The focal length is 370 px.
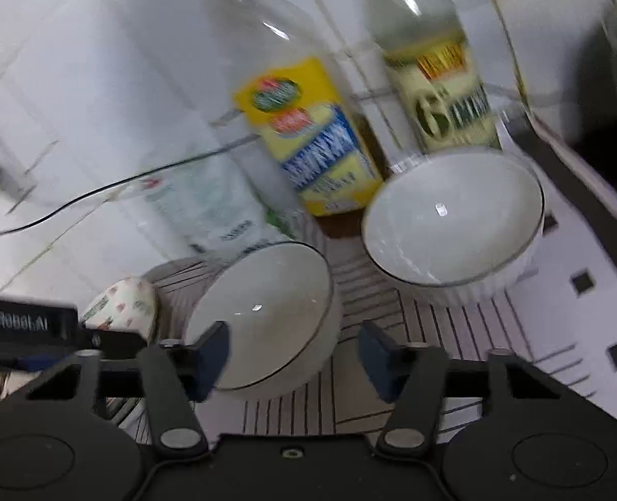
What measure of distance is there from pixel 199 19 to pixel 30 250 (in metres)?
0.40

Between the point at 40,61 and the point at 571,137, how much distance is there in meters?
0.55

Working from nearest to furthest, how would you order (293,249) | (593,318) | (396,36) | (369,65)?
(593,318) < (396,36) < (293,249) < (369,65)

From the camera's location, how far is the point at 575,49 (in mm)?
262

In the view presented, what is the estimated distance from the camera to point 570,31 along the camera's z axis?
0.25m

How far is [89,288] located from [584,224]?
57.5 centimetres

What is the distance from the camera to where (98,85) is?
0.967ft

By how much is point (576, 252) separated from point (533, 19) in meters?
0.22

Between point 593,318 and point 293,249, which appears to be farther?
point 293,249

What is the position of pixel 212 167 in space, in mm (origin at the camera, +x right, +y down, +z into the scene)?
(-83, -72, 319)

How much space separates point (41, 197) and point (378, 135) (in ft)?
1.29

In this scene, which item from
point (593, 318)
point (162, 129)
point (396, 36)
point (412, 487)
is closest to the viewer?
point (412, 487)

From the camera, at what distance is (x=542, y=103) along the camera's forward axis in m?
0.30

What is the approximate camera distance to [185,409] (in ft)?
0.22

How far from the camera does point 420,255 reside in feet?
0.80

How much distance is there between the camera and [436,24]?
199 millimetres

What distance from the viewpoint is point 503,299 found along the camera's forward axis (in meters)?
0.21

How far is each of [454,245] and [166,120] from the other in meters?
0.27

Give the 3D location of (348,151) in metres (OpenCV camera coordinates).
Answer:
(0.029, -0.070, 0.263)

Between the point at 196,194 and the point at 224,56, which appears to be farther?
the point at 196,194

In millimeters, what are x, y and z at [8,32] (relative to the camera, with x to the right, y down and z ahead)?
(-295, -218, 239)

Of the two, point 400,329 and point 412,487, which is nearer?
point 412,487

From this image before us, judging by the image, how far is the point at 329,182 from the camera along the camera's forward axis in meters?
0.29
